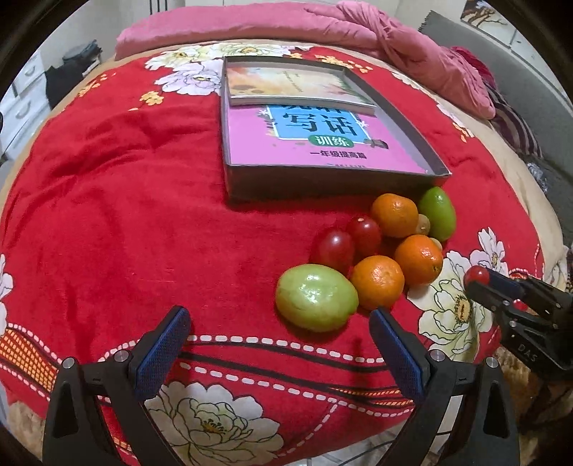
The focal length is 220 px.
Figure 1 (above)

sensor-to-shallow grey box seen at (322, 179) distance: 6.1 inches
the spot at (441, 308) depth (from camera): 5.8 inches
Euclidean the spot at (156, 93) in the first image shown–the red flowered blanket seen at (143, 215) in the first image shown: 8.5 inches
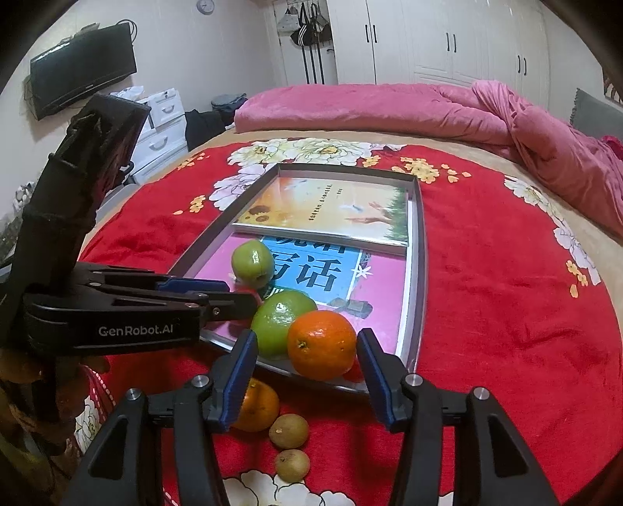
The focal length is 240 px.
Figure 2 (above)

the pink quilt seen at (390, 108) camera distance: 21.1 inches
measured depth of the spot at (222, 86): 69.7 inches
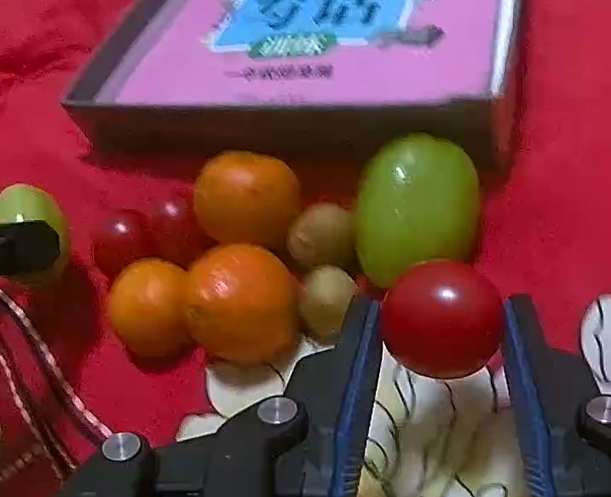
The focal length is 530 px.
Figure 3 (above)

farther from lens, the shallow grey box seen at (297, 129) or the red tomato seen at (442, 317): the shallow grey box
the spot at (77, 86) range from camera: 10.3 inches
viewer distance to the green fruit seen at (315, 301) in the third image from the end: 4.6 inches
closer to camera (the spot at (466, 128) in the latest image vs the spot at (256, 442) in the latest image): the spot at (256, 442) in the latest image
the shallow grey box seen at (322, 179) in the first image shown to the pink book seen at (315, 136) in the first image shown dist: 3.3 inches
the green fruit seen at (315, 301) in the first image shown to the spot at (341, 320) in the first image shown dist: 0.8 inches
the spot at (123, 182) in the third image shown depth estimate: 10.0 inches
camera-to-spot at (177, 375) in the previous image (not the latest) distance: 6.5 inches
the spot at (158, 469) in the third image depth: 3.0 inches
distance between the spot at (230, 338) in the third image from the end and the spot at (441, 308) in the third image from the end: 6.6 inches
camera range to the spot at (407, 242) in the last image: 6.5 inches
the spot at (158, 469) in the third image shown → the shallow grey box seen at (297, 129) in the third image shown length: 5.9 inches
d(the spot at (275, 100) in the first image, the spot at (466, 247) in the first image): 10.9 inches
